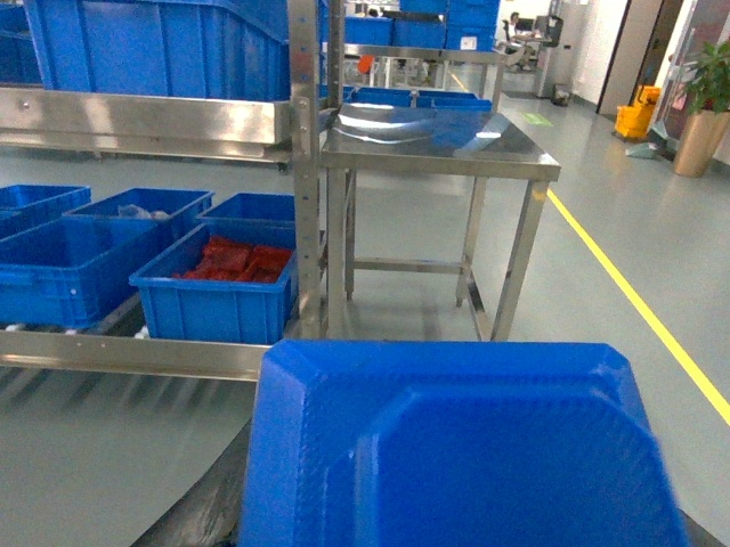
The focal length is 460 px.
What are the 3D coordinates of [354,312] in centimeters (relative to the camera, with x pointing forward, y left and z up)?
(187.1, 8.6, -11.1)

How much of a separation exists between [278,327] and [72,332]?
0.527 m

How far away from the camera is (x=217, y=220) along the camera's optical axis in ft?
4.798

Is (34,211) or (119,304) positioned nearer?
(119,304)

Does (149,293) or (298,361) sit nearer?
(298,361)

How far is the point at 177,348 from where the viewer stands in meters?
1.085

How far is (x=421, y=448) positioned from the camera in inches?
2.38

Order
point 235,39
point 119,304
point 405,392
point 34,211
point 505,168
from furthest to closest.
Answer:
point 34,211 > point 119,304 > point 505,168 > point 235,39 > point 405,392

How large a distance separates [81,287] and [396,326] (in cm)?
107.0

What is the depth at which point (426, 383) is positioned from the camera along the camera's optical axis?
0.227 feet

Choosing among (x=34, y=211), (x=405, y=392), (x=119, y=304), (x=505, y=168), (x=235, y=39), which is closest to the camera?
(x=405, y=392)

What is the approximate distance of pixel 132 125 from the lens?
806mm

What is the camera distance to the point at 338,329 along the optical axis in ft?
4.335

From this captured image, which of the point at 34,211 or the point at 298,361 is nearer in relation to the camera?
the point at 298,361

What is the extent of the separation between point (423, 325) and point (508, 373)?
5.792 ft

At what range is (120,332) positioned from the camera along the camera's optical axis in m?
1.182

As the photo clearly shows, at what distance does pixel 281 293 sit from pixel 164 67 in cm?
51.1

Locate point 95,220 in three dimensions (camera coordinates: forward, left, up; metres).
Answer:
(1.436, 0.876, 0.205)

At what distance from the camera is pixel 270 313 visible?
1076 mm

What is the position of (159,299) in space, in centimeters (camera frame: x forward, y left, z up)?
(106.3, 49.9, -3.1)

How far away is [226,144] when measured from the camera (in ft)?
2.708

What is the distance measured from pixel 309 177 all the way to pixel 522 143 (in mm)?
586

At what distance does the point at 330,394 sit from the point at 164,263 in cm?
123.2
